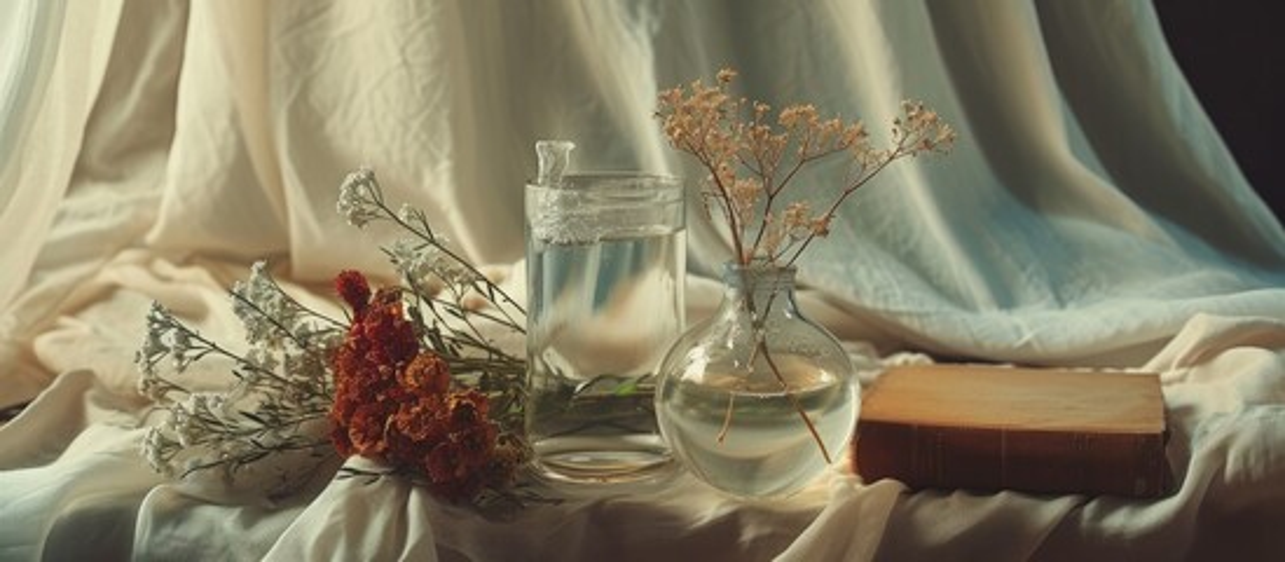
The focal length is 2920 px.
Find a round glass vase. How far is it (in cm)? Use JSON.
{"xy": [757, 389], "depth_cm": 168.9}
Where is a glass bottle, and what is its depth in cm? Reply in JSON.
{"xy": [600, 317], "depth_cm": 177.2}
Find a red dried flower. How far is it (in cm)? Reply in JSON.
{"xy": [408, 401], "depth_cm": 171.8}
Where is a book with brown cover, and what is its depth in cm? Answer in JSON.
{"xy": [1014, 429], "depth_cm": 171.5}
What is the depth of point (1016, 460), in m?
1.720
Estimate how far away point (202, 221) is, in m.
2.353
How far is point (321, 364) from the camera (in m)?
1.806
